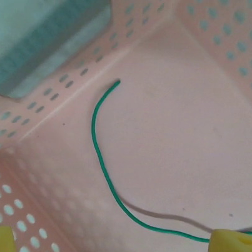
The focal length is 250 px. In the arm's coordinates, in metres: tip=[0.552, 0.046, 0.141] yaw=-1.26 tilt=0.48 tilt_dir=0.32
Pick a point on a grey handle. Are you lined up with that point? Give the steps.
Grey handle: at (44, 47)
Where the gripper would land: (112, 195)
Error right in the image: about -0.036 m
Error up in the image: about 0.088 m
Image right, in the arm's axes = (cos(yaw), sin(yaw)) = (cos(-1.26), sin(-1.26)) = (0.306, -0.952)
Image up, in the arm's axes = (-sin(yaw), cos(yaw)) = (0.952, 0.306)
Move = error right * image right + error up * image up = -0.036 * (0.306, -0.952) + 0.088 * (0.952, 0.306) = (0.073, 0.061) m
Goal = tip + move = (0.552, 0.046) + (0.073, 0.061) = (0.625, 0.107) m
Length of the move = sqrt(0.073^2 + 0.061^2) = 0.095 m
Lined up (within 0.02 m)? 0.095 >= 0.02, so no
